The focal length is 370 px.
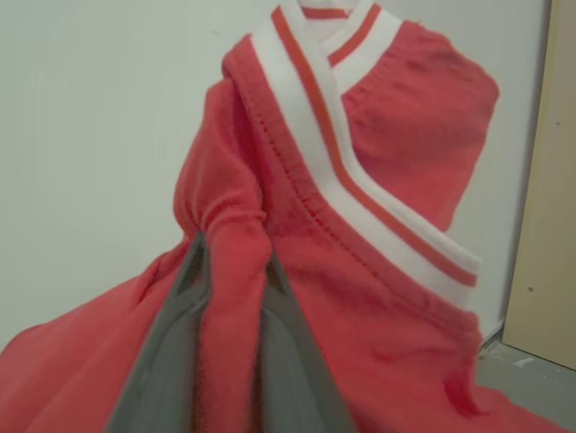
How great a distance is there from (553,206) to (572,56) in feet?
1.217

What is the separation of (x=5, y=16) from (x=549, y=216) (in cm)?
124.7

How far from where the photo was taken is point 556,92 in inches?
40.47

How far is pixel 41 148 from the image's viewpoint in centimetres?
33.0

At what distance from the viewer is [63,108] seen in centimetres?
34.0

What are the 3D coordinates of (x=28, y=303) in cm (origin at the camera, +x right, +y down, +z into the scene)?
(-26.3, 8.9, 33.1)

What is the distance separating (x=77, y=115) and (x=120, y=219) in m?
0.120

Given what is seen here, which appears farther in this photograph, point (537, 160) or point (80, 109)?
point (537, 160)

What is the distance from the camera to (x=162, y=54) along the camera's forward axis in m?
0.402

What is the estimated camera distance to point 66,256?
1.162 feet

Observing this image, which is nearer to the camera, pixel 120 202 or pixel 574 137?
pixel 120 202

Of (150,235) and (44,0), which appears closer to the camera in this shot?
(44,0)

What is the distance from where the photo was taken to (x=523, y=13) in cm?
99.2

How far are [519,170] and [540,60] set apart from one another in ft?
0.974

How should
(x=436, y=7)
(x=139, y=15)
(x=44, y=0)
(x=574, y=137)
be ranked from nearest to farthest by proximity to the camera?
(x=44, y=0), (x=139, y=15), (x=436, y=7), (x=574, y=137)

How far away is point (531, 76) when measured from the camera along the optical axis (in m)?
1.062

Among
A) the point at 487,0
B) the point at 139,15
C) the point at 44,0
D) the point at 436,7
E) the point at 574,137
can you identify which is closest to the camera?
the point at 44,0

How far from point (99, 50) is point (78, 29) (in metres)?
0.026

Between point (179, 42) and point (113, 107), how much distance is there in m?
0.111

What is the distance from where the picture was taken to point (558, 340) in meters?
1.089

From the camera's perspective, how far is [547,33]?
42.02 inches

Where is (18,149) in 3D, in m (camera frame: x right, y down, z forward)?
(-0.259, -0.066, 0.316)

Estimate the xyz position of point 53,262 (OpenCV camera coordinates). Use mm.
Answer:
(-244, 47, 345)
